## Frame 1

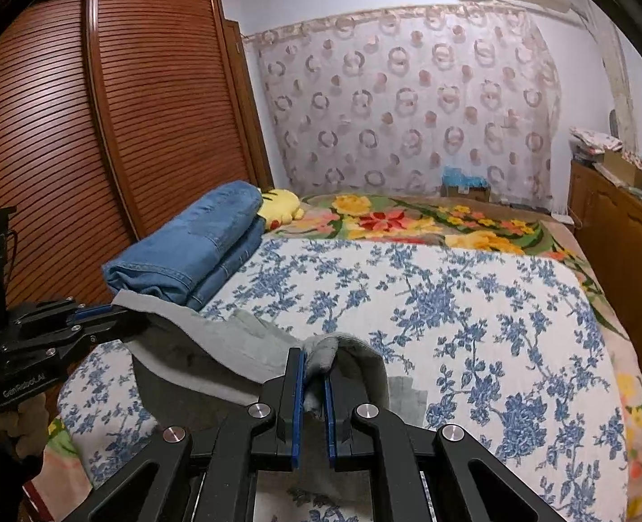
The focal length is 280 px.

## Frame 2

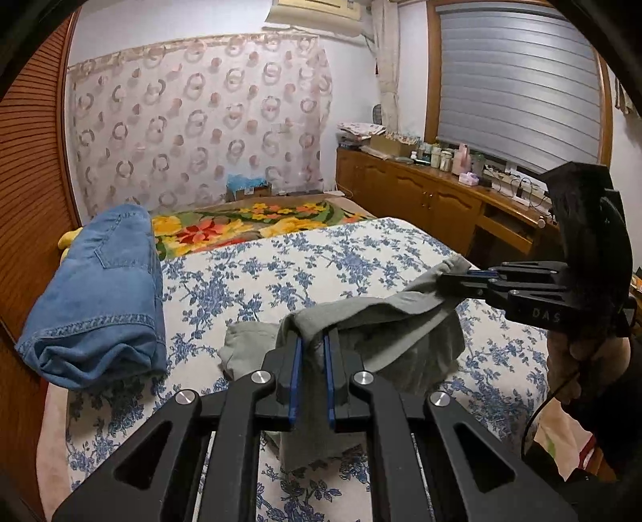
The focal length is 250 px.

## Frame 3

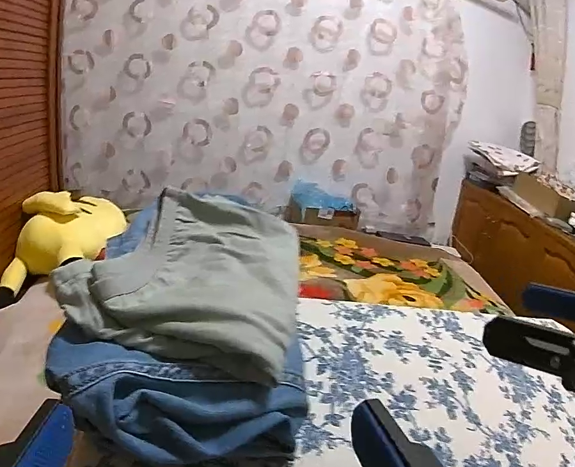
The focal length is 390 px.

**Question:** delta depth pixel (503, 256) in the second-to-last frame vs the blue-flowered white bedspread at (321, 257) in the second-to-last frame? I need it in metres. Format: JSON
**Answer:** {"answer_m": 0.739}

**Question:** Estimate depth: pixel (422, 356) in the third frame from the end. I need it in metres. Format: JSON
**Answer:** {"answer_m": 0.257}

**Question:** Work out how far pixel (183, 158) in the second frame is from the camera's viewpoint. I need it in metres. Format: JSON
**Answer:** {"answer_m": 1.592}

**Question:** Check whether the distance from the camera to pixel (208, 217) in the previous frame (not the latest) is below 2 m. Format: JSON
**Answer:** {"answer": true}

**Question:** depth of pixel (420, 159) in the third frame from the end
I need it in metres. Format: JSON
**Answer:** {"answer_m": 1.825}

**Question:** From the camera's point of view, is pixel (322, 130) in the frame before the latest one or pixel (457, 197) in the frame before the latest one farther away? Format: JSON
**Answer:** {"answer": "pixel (322, 130) in the frame before the latest one"}

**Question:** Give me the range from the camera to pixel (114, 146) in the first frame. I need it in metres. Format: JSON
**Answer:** {"answer_m": 0.619}

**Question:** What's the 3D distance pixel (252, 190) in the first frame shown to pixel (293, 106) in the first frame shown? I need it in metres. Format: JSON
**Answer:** {"answer_m": 1.788}

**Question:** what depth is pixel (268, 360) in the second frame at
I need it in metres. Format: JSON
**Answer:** {"answer_m": 0.086}

